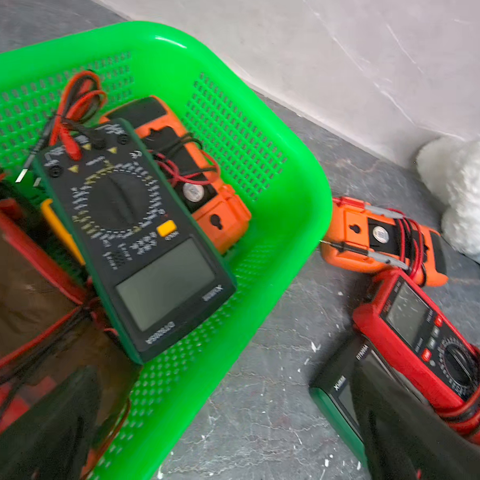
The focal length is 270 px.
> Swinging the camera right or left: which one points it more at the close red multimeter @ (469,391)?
right
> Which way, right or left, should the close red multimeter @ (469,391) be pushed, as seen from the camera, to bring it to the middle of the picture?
left
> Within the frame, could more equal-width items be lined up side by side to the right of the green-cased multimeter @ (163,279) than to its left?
yes
